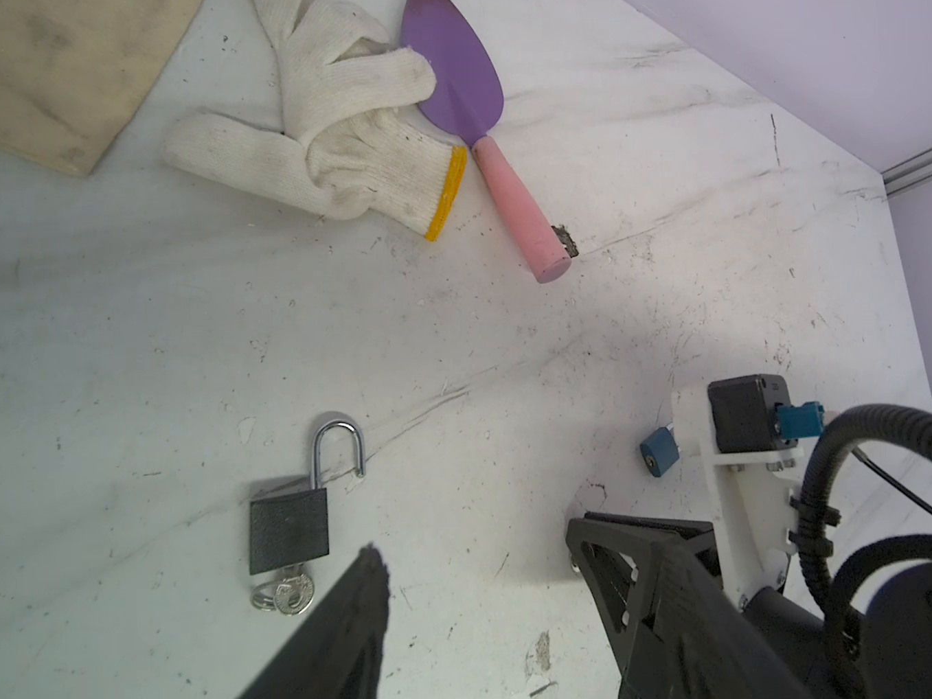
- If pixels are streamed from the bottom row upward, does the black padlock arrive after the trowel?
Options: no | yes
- no
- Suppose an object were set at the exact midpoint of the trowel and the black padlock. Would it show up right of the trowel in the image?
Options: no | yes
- no
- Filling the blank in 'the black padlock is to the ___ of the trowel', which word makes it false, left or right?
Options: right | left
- right
